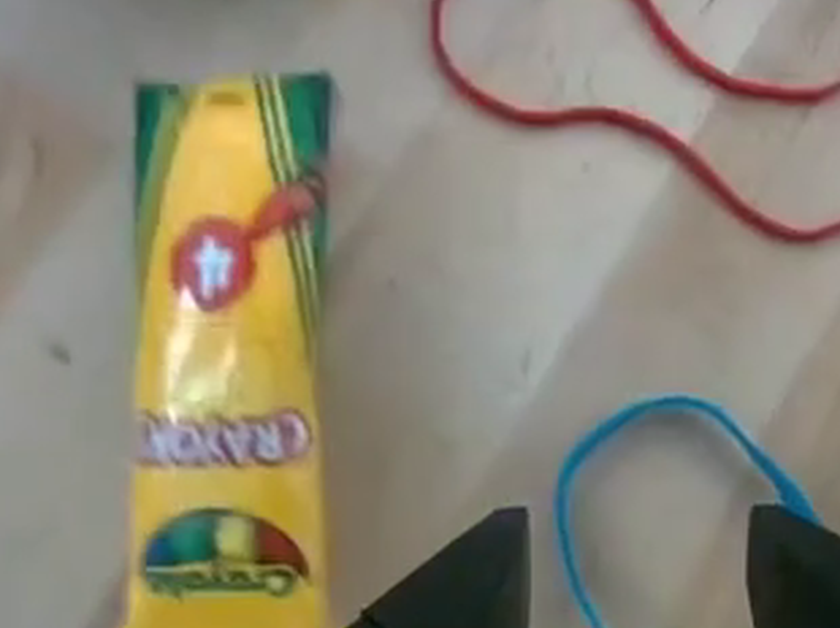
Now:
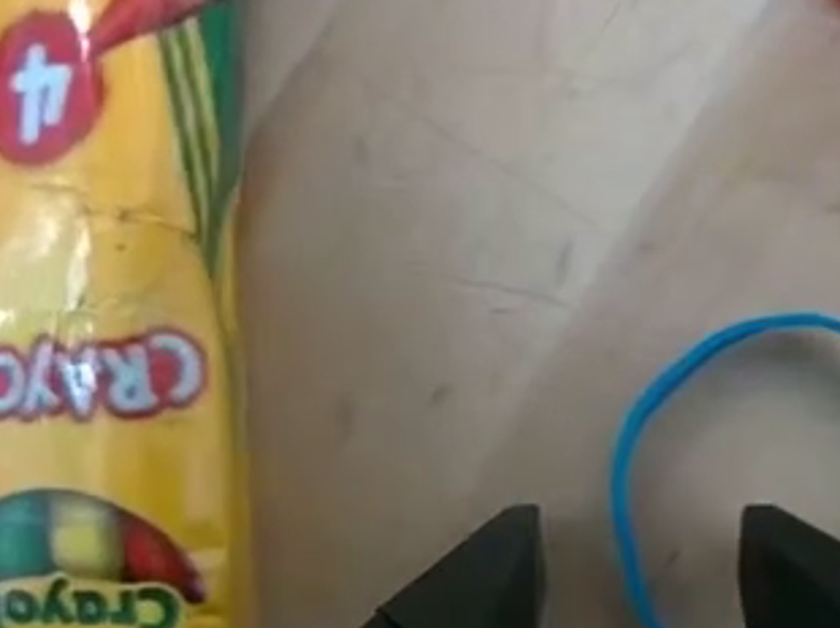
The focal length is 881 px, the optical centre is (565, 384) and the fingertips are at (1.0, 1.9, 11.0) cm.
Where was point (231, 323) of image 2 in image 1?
[320, 403]
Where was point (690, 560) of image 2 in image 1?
[607, 556]
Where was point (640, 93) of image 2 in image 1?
[575, 251]
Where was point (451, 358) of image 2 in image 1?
[454, 423]
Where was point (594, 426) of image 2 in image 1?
[545, 468]
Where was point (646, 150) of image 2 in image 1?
[579, 288]
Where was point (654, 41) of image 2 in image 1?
[584, 217]
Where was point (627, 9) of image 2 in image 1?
[566, 195]
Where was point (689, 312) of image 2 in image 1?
[606, 395]
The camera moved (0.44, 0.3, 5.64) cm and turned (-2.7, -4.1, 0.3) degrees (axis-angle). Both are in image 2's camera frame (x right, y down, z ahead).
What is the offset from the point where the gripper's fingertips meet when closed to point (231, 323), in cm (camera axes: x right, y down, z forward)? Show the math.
Match in image 1: (320, 403)
Lens distortion: small
Without the rotation = (320, 403) rotated by (2.7, 4.1, -0.3) degrees = (387, 363)
Parallax in x = 387 − 231 = 156 px
Pixels from centre = 387 − 565 = -178 px
Depth = (focal length × move right − pixels from centre × move ahead) ÷ parallax = (881 × 0.44 − (-178) × 5.64) ÷ 156 = (387.64 − (-1003.92)) ÷ 156 = 1391.56 ÷ 156 = 8.9 cm
Right of the camera = (x − centre x) × depth ÷ focal length = (231 − 565) × 8.9 ÷ 881 = -3.4 cm
Down from the camera = (y − centre y) × depth ÷ focal length = (323 − 384) × 8.9 ÷ 881 = -0.6 cm
Offset = (right, down, depth) − fingertips = (-3.4, -0.6, 8.9) − (1.0, 1.9, 11.0) = (-4.4, -2.5, -2.1) cm
Would the fingertips close on that exact spot? no
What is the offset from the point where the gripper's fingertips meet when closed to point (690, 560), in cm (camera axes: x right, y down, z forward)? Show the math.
Match in image 1: (607, 556)
Lens distortion: small
Without the rotation = (607, 556) rotated by (2.7, 4.1, -0.3) degrees = (671, 514)
Parallax in y = 514 − 560 = -46 px
Pixels from centre = 514 − 384 = 130 px
Depth = (focal length × move down − pixels from centre × move ahead) ÷ parallax = (881 × 0.3 − 130 × 5.64) ÷ (-46) = (264.3 − 733.2) ÷ (-46) = -468.9 ÷ (-46) = 10.2 cm
Right of the camera = (x − centre x) × depth ÷ focal length = (690 − 565) × 10.2 ÷ 881 = 1.4 cm
Down from the camera = (y − centre y) × depth ÷ focal length = (560 − 384) × 10.2 ÷ 881 = 2.0 cm
Offset = (right, down, depth) − fingertips = (1.4, 2.0, 10.2) − (1.0, 1.9, 11.0) = (0.4, 0.1, -0.8) cm
Would the fingertips close on that exact spot? yes
